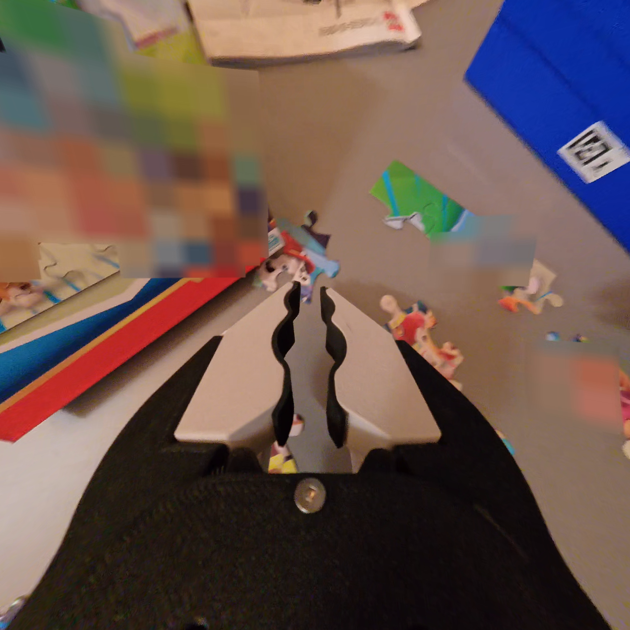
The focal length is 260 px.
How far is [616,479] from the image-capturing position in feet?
0.665

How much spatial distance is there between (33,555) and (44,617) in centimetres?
17.6

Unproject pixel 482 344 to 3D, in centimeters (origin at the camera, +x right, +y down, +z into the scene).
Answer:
(13.2, 2.3, 20.9)

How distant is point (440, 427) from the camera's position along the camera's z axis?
0.067 m

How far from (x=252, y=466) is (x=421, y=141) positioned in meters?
0.283

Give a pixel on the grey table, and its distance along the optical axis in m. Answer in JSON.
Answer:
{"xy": [375, 119], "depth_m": 0.235}

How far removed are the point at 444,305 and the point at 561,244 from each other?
135 millimetres

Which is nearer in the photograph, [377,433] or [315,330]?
[377,433]

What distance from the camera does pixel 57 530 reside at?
0.148 metres

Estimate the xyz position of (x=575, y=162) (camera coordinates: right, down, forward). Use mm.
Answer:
(230, -135, 234)

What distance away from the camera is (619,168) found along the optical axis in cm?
21.5

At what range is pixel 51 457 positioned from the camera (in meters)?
0.154

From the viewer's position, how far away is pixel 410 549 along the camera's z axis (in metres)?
0.044

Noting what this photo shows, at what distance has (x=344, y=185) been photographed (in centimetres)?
21.8

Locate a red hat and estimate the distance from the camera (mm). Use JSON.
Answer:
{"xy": [296, 255], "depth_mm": 200}

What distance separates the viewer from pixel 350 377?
80mm

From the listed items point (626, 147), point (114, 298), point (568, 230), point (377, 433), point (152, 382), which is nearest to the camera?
point (377, 433)

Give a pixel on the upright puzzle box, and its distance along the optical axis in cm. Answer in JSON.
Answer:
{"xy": [102, 341], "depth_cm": 13.5}

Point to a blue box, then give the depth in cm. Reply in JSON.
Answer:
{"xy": [545, 85], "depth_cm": 21.7}

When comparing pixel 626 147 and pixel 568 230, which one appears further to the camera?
pixel 568 230

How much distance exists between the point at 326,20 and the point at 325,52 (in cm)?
3.3
